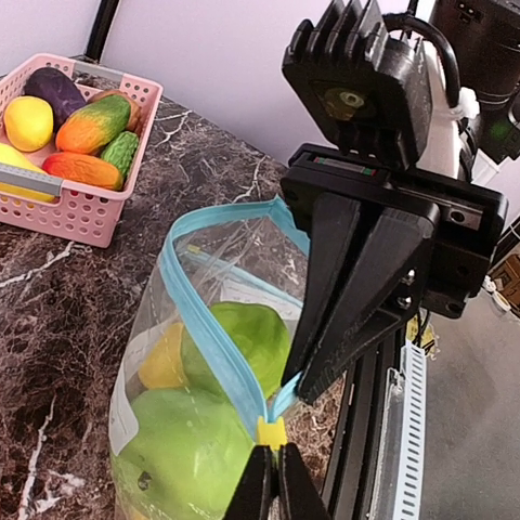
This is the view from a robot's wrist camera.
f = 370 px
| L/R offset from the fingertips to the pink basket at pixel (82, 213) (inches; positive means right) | -7.0 |
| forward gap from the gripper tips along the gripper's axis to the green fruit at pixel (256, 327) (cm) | 11.3 |
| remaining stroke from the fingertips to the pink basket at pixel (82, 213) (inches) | 9.8 |
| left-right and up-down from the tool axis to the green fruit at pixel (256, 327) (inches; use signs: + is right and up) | (-0.4, -1.3) |
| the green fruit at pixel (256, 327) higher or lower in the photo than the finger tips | higher |
